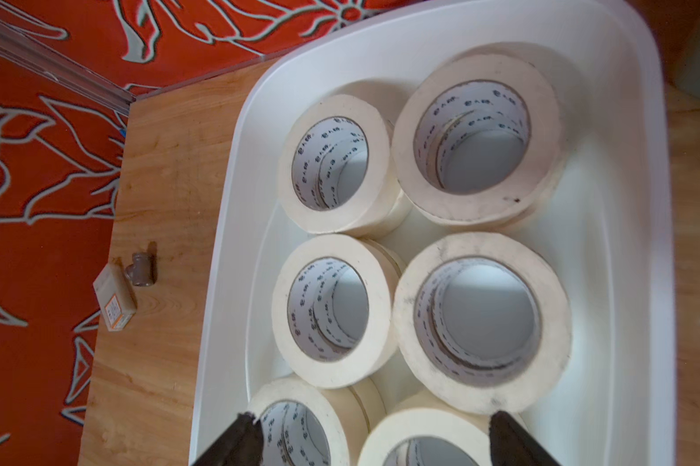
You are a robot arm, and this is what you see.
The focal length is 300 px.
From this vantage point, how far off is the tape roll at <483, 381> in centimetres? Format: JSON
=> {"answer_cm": 20.4}
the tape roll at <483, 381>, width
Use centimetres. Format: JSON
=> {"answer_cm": 11.1}
